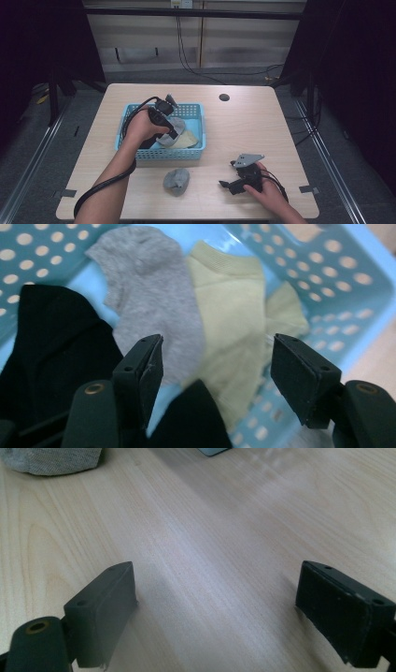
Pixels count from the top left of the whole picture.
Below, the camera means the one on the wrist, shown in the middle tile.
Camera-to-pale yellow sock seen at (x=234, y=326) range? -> It's 0.182 m away.
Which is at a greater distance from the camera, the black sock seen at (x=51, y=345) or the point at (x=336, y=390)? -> The black sock seen at (x=51, y=345) is more distant.
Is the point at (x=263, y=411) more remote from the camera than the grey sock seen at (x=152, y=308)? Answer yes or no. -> No
